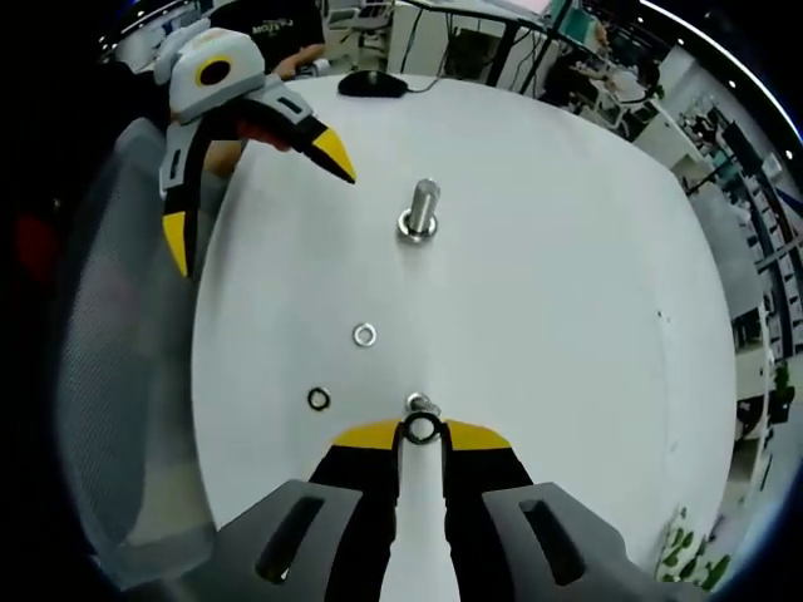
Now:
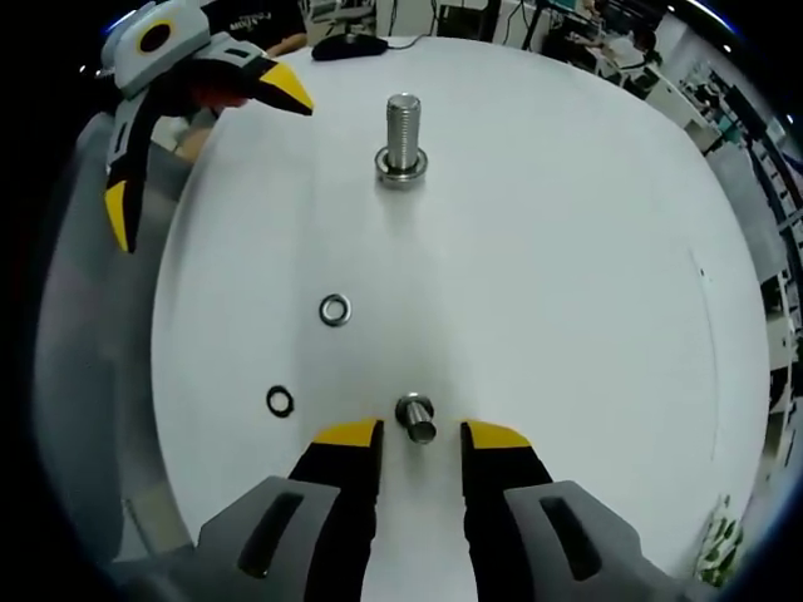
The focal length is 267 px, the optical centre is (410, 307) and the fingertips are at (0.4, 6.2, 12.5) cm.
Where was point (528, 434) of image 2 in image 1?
[507, 436]
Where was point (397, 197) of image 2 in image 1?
[413, 251]
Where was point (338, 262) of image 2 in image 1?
[365, 298]
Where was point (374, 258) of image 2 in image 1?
[394, 298]
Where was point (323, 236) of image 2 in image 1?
[354, 276]
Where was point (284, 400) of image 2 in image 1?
[321, 398]
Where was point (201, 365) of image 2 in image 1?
[245, 369]
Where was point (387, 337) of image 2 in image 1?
[401, 357]
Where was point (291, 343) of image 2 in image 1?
[328, 356]
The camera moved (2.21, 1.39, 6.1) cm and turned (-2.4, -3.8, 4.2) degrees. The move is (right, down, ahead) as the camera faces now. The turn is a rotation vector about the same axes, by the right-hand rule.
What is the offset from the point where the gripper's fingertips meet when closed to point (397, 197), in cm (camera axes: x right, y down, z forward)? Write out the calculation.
Match in image 1: (413, 251)
Lens distortion: too large to triangulate
Estimated depth ≈ 17.1 cm
Right of the camera ≈ -0.9 cm
Down from the camera ≈ -7.5 cm
From the fingertips = (right, down, depth) − fingertips = (-0.9, -7.5, 17.1) − (0.4, 6.2, 12.5) = (-1.3, -13.7, 4.6) cm
Would closing now pinch that exact spot? no
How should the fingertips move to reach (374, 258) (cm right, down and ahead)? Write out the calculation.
Match in image 1: (394, 298)
Lens distortion: small
With the camera's turn undone = (394, 298) rotated by (2.4, 3.8, -4.2) degrees = (411, 287)
Shift in x = 411 − 374 = 37 px
Pixels from centre = 411 − 410 = 1 px
Depth = (focal length × move right − pixels from centre × move ahead) / shift = (267 × 2.21 − 1 × 6.1) / 37 = (590.07 − 6.1) / 37 = 583.97 / 37 = 15.8 cm
Right of the camera = (x − centre x) × depth / focal length = (374 − 410) × 15.8 / 267 = -2.1 cm
Down from the camera = (y − centre y) × depth / focal length = (258 − 307) × 15.8 / 267 = -2.9 cm
From the fingertips = (right, down, depth) − fingertips = (-2.1, -2.9, 15.8) − (0.4, 6.2, 12.5) = (-2.5, -9.1, 3.3) cm
Would closing now pinch that exact spot? no
